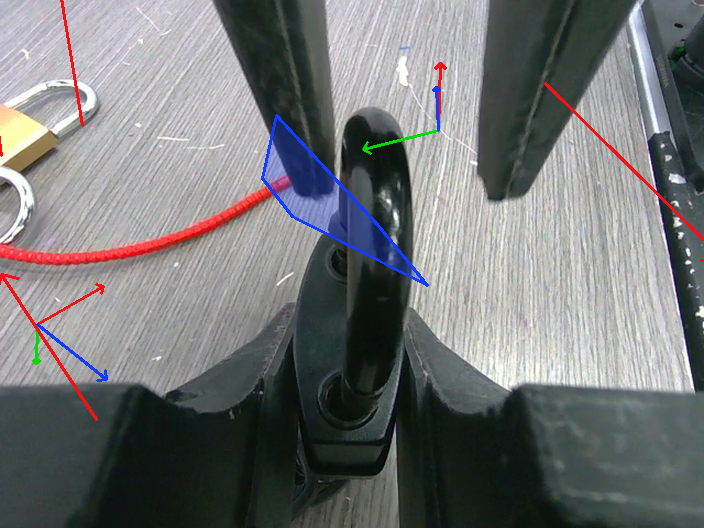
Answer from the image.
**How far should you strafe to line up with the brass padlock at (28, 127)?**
6.6in to the left.

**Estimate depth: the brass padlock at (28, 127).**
8.7in.

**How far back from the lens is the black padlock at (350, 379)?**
3.2in.

